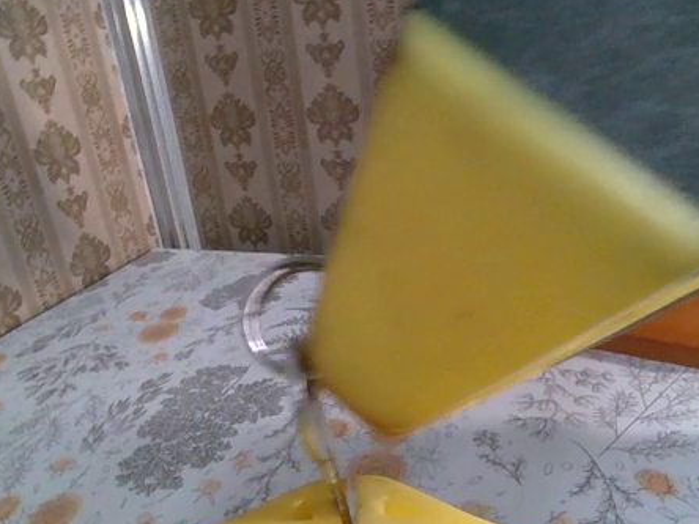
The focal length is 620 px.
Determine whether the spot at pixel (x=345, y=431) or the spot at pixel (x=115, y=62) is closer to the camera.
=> spot at pixel (x=345, y=431)
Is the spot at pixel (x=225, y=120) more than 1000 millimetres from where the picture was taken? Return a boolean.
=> false
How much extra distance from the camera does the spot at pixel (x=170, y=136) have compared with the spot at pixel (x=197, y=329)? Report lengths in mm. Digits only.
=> 230
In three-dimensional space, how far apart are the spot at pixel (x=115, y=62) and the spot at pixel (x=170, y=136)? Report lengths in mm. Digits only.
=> 112
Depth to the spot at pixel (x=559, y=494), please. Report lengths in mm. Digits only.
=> 345
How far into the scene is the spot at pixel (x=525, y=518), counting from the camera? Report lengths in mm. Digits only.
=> 332
